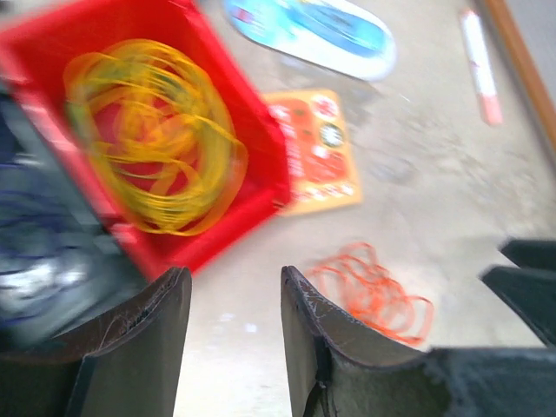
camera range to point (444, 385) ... 3.3 cm
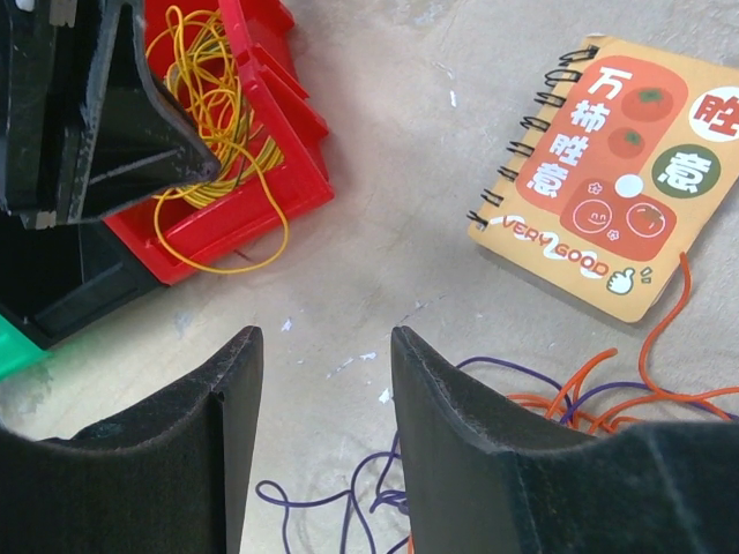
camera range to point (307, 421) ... 26.5 cm
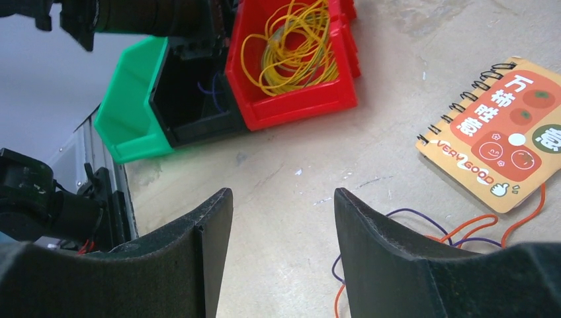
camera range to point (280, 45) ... 34.3 cm
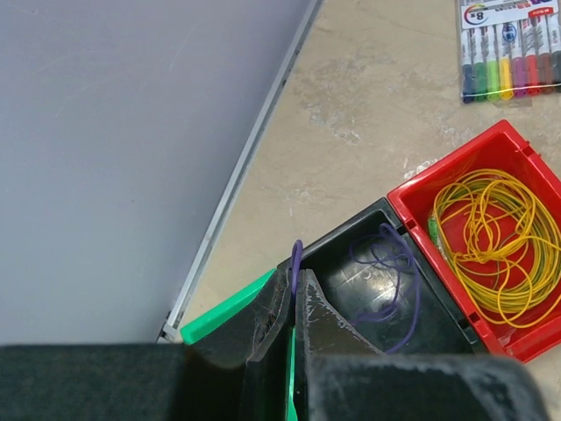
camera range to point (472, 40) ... 39.2 cm
